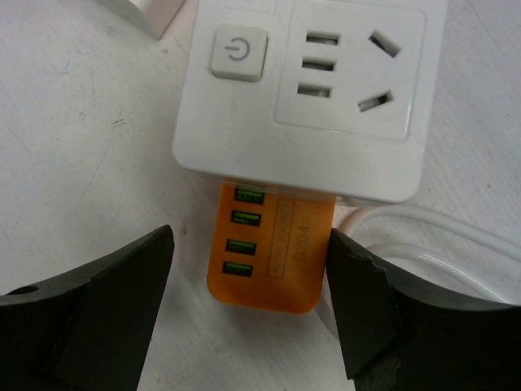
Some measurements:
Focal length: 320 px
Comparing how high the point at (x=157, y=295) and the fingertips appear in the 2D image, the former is lower.
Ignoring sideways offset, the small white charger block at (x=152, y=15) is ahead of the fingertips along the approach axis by 8 centimetres.
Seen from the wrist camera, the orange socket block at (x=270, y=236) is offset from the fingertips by 1 centimetre to the right.
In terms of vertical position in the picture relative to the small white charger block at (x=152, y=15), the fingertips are further down.
